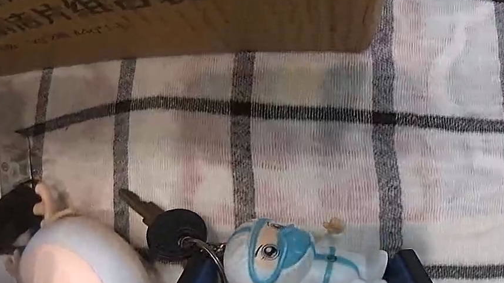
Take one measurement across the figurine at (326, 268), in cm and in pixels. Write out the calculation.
True size ≈ 4.6 cm
Edge pixels: (223, 267), (384, 270)
Size in the image = √((384 - 223)² + (270 - 267)²) = 161 px
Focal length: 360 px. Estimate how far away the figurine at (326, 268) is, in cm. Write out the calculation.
Distance = focal length × true size / size in the image = 360 × 4.6 / 161 = 10.3 cm
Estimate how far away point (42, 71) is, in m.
0.14
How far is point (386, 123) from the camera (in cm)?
12.6
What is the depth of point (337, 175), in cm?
12.6
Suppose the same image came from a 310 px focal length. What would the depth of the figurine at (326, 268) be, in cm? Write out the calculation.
Distance = focal length × true size / size in the image = 310 × 4.6 / 161 = 8.9 cm
